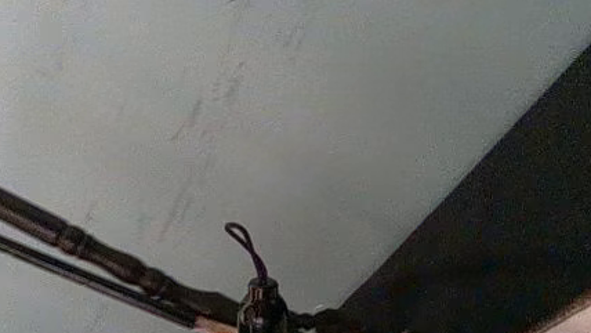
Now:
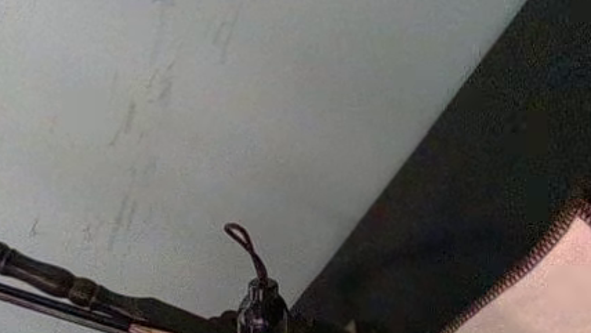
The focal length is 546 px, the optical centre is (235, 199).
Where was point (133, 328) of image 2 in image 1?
[201, 320]
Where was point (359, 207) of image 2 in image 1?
[413, 218]
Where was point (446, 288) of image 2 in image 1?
[507, 306]
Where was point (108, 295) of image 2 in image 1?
[176, 286]
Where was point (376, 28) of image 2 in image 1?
[449, 41]
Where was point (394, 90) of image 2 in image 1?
[461, 104]
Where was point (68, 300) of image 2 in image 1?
[139, 288]
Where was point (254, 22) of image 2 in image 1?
[328, 28]
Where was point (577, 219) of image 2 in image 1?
out of view
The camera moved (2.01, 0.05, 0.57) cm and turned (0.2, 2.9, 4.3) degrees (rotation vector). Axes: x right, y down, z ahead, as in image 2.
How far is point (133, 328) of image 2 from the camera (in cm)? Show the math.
Match in image 1: (201, 320)
Lens distortion: small
Without the rotation = (201, 320) rotated by (-0.2, -2.9, -4.3) degrees = (182, 326)
Disparity in x = 182 - 133 = 49 px
Pixels from centre = 182 - 235 = -53 px
Depth = (focal length * move right - pixels from centre * move ahead) / disparity = (546 * 2.01 - (-53) * 0.57) / 49 = (1097.46 - (-30.21)) / 49 = 1127.67 / 49 = 23.0 cm
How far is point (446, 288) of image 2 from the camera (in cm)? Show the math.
Match in image 1: (507, 306)
Lens distortion: small
Without the rotation = (507, 306) rotated by (-0.2, -2.9, -4.3) degrees = (481, 286)
Disparity in x = 481 - 446 = 35 px
Pixels from centre = 481 - 235 = 246 px
Depth = (focal length * move right - pixels from centre * move ahead) / disparity = (546 * 2.01 - 246 * 0.57) / 35 = (1097.46 - 140.22) / 35 = 957.24 / 35 = 27.3 cm
